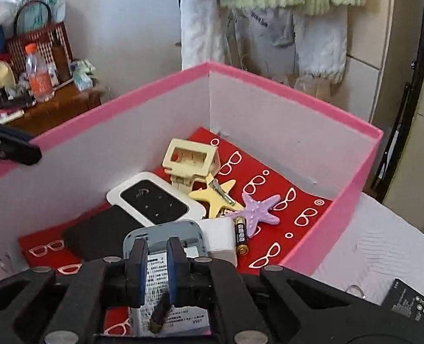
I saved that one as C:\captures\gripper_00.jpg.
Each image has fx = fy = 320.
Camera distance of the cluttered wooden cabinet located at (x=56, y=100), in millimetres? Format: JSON {"result_mm": 838}
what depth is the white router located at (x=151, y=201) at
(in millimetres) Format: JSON {"result_mm": 307}
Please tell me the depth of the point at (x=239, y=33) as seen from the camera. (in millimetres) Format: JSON {"result_mm": 1314}
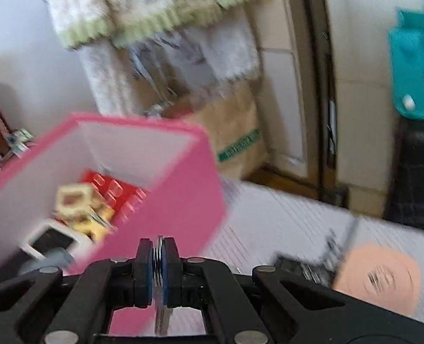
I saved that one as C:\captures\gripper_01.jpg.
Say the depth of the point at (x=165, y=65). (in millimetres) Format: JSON {"result_mm": 1381}
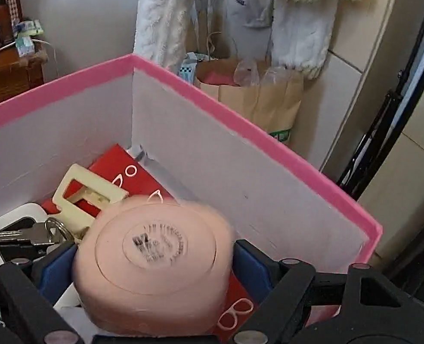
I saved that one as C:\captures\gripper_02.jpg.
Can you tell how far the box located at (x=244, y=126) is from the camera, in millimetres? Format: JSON {"result_mm": 189}
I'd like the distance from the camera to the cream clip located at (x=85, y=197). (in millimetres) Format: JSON {"result_mm": 217}
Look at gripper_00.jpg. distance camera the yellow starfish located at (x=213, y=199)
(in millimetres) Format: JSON {"result_mm": 307}
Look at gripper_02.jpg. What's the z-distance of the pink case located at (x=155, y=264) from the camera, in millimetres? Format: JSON {"result_mm": 123}
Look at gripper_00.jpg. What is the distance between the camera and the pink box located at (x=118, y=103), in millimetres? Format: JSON {"result_mm": 283}
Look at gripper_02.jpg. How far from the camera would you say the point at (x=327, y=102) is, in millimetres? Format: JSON {"result_mm": 1005}
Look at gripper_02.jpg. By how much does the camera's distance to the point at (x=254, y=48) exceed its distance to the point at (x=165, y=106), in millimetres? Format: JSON {"result_mm": 917}
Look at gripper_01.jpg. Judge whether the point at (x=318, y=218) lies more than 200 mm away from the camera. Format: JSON {"result": true}
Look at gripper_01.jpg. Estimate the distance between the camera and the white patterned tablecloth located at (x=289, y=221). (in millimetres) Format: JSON {"result_mm": 325}
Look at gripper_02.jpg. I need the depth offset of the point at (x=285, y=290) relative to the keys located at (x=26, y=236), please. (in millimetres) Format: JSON {"result_mm": -121}
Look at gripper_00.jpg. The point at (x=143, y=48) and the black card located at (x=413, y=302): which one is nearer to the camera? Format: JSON {"result": "black card located at (x=413, y=302)"}
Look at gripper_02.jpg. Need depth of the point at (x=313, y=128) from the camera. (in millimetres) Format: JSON {"result_mm": 1087}
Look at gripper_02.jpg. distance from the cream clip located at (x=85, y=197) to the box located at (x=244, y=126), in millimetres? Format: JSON {"result_mm": 122}
